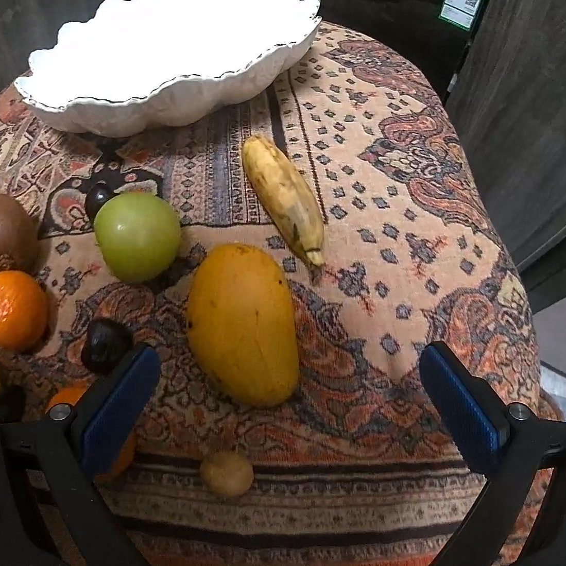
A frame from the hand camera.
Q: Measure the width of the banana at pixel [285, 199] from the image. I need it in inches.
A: 1.1 inches
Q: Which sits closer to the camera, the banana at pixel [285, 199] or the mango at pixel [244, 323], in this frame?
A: the mango
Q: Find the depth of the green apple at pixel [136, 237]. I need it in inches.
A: 5.5 inches
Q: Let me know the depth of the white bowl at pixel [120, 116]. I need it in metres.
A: 0.164 metres
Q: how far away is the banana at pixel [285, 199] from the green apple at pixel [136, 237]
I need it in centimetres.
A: 7.7 centimetres
